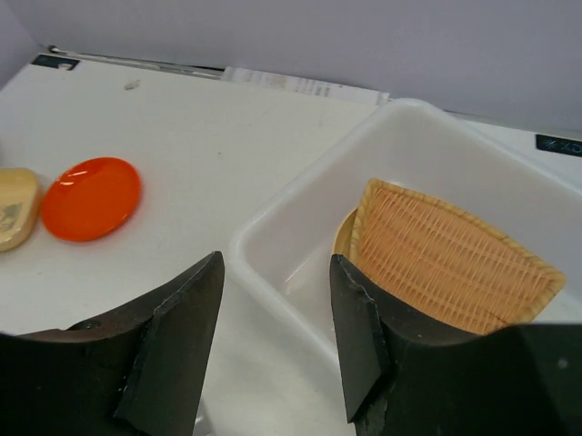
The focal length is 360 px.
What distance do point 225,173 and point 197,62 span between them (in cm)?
30.8

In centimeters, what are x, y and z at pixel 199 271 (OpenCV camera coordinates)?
(-3.1, 1.6, 12.0)

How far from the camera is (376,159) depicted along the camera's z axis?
451mm

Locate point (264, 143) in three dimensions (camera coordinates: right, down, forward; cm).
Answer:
(-4.5, -13.2, 58.5)

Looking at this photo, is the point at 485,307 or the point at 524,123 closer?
the point at 485,307

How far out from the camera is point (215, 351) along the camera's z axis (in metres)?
0.423

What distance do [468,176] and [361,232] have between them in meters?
0.150

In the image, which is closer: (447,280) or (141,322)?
(141,322)

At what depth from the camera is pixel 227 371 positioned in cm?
41.1

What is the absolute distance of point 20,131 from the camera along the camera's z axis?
64.2 centimetres

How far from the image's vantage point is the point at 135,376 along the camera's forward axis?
6.6 cm

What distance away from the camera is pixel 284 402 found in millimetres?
390

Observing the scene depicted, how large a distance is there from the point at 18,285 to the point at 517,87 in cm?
79.6

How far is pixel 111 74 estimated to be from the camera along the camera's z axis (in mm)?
707

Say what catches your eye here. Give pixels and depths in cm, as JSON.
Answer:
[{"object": "fan-shaped orange plate", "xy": [446, 259], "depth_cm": 40.3}, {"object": "round tan plate", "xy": [343, 238], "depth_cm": 40.6}]

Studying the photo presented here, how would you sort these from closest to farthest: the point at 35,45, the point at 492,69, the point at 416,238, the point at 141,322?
the point at 141,322 → the point at 416,238 → the point at 492,69 → the point at 35,45

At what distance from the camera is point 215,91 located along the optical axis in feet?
2.163

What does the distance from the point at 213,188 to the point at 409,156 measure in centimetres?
28.8
